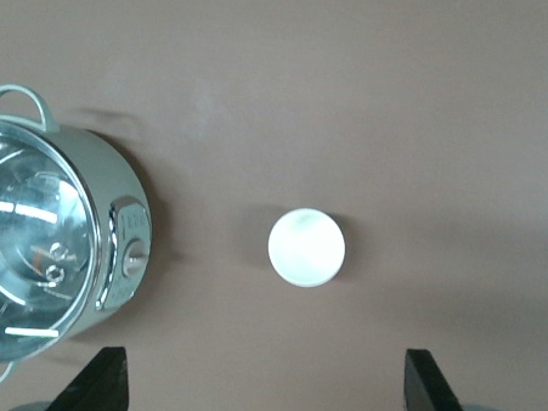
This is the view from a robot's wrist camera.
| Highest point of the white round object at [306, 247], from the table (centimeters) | 8.1 |
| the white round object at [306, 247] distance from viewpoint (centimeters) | 48.8 |
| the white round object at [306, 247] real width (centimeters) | 7.6 |
